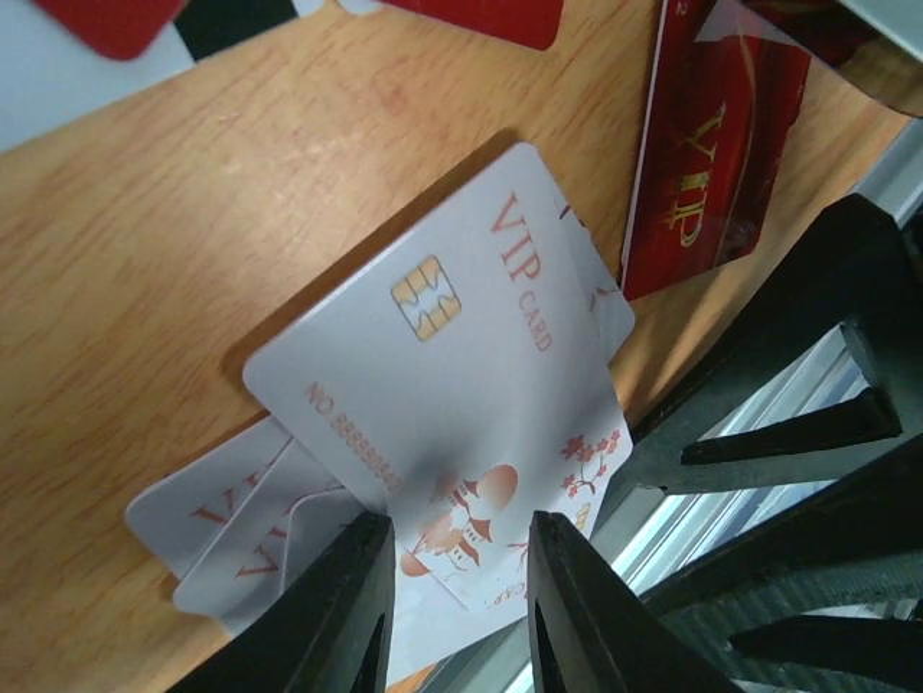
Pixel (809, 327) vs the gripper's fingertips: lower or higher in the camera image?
higher
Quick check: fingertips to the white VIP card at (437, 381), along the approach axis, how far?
10 millimetres
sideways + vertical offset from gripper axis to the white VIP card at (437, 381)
left by 4 millimetres, up by 25 millimetres
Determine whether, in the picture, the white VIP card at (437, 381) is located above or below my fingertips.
above
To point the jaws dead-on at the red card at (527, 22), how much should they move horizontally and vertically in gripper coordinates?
right by 9 millimetres, up by 78 millimetres
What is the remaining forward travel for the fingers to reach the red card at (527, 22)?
19 millimetres
